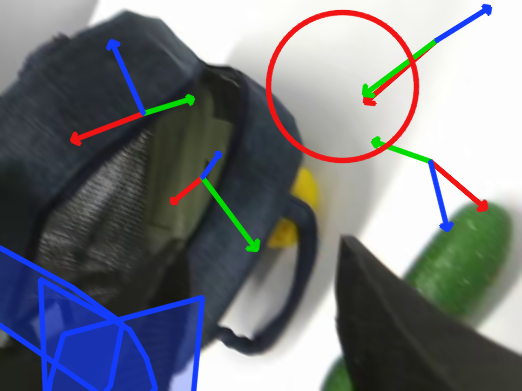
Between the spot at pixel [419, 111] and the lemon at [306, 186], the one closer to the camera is the spot at pixel [419, 111].
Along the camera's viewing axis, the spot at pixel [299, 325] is 13.2 in out.
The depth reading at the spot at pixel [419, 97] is 11.0 in.
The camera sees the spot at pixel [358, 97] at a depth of 12.9 in.
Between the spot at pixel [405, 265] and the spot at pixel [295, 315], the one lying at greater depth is the spot at pixel [295, 315].
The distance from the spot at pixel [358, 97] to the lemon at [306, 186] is 3.3 in.
